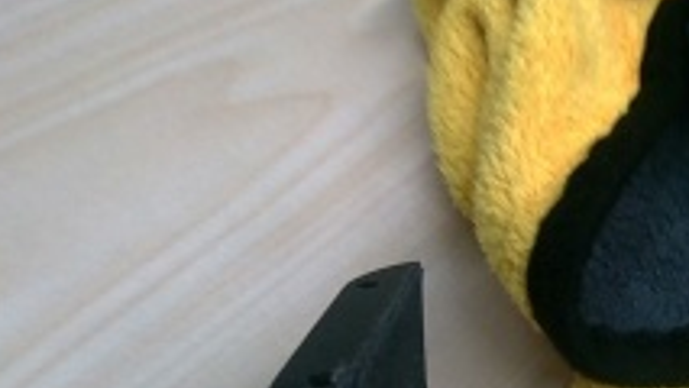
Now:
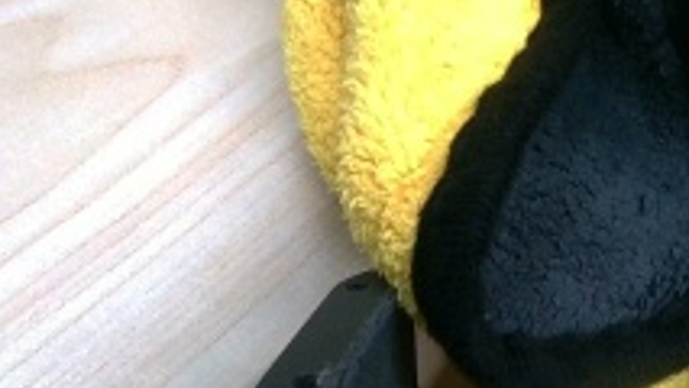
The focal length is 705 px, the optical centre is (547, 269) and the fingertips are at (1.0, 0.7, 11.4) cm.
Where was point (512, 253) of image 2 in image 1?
[602, 263]
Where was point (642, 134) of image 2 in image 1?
out of view
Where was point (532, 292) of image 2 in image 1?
[615, 295]
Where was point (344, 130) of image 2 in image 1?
[486, 155]
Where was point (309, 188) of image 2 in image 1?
[433, 205]
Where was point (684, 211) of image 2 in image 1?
out of view
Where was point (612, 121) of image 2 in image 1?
out of view
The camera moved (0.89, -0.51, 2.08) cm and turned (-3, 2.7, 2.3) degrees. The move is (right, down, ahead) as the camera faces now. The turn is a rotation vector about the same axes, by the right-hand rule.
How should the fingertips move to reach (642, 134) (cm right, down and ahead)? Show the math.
Match in image 1: out of view, so can't triangulate
Depth by eye ≈ 9.7 cm
Right of the camera = (x − centre x) × depth ÷ focal length = (642 − 547) × 9.7 ÷ 705 = 1.3 cm
Down from the camera = (y − centre y) × depth ÷ focal length = (134 − 269) × 9.7 ÷ 705 = -1.9 cm
Offset = (right, down, depth) − fingertips = (1.3, -1.9, 9.7) − (1.0, 0.7, 11.4) = (0.3, -2.6, -1.7) cm
Between the fingers? no
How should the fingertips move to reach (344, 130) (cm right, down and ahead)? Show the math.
Match in image 1: (486, 155)
Lens distortion: small
Corrected for the turn = (486, 155) rotated by (3, -2.7, -2.3) degrees = (446, 119)
Parallax in x = 446 − 344 = 102 px
Pixels from centre = 446 − 547 = -101 px
Depth = (focal length × move right − pixels from centre × move ahead) ÷ parallax = (705 × 0.89 − (-101) × 2.08) ÷ 102 = (627.45 − (-210.08)) ÷ 102 = 837.53 ÷ 102 = 8.2 cm
Right of the camera = (x − centre x) × depth ÷ focal length = (344 − 547) × 8.2 ÷ 705 = -2.4 cm
Down from the camera = (y − centre y) × depth ÷ focal length = (130 − 269) × 8.2 ÷ 705 = -1.6 cm
Offset = (right, down, depth) − fingertips = (-2.4, -1.6, 8.2) − (1.0, 0.7, 11.4) = (-3.4, -2.3, -3.2) cm
Between the fingers? no
